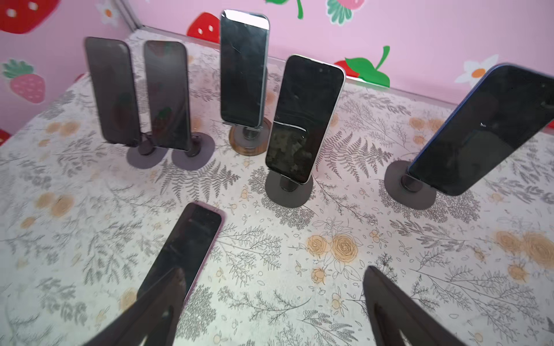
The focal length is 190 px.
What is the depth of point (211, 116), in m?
0.427
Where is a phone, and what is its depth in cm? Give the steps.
Location: (312, 83)
Opposite edges: (286, 177), (318, 61)
Apparent span = √((318 - 286)² + (177 - 61)²) = 120 px
Actual span ≈ 14.5 cm
Depth = focal length × actual span / apparent span = 190 × 14.5 / 120 = 23.0 cm
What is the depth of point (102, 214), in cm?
34.1
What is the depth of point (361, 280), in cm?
27.6
